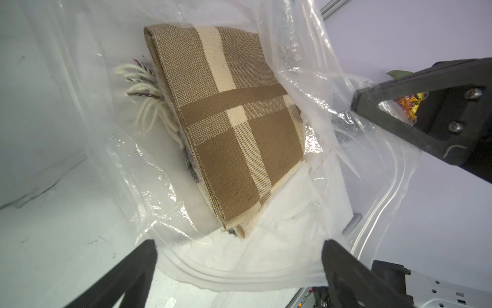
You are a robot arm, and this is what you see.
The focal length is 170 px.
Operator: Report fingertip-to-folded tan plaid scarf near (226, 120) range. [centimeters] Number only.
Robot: 14.9
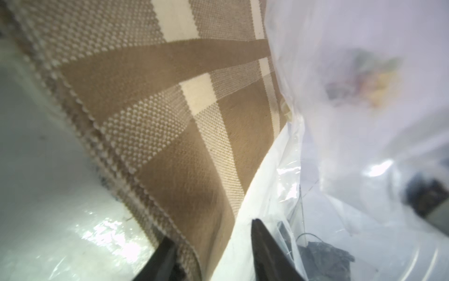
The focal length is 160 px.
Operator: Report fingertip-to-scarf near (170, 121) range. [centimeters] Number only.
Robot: 6.6
